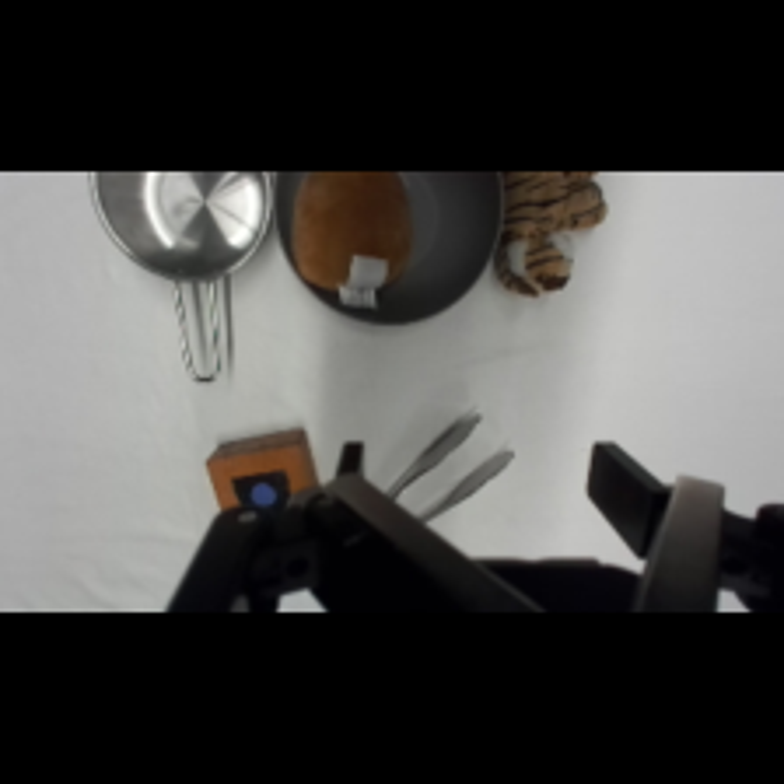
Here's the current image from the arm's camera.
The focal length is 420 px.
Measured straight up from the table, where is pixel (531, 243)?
Measured up from the table, pixel (531, 243) is at 5.0 centimeters.
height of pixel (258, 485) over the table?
Pixel (258, 485) is 3.7 centimeters above the table.
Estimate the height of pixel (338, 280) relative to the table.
Pixel (338, 280) is 7.9 centimeters above the table.
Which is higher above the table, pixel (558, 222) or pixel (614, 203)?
Of pixel (558, 222) and pixel (614, 203), pixel (558, 222) is higher.
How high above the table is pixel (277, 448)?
Relative to the table, the height of pixel (277, 448) is 3.3 centimeters.
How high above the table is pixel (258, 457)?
Relative to the table, the height of pixel (258, 457) is 3.6 centimeters.
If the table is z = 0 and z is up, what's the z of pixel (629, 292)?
Relative to the table, the height of pixel (629, 292) is 0.0 centimeters.
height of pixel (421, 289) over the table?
Pixel (421, 289) is 2.0 centimeters above the table.
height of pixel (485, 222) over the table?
Pixel (485, 222) is 3.9 centimeters above the table.
